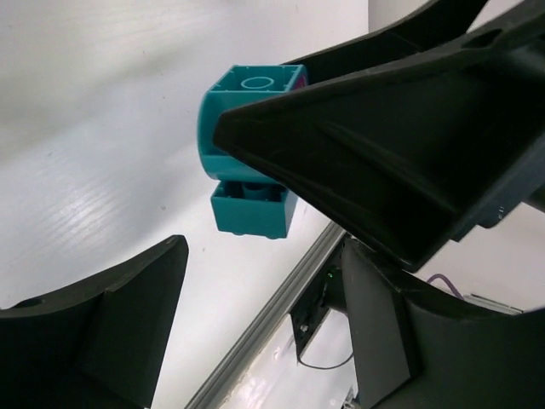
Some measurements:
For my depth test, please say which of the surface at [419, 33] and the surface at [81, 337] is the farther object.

the surface at [419, 33]

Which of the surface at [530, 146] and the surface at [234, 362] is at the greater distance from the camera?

the surface at [234, 362]

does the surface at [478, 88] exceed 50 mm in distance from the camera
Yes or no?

yes

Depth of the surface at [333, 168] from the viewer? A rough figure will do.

108 mm

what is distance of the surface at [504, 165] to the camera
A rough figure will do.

85 mm

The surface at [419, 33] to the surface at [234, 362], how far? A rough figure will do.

359 mm

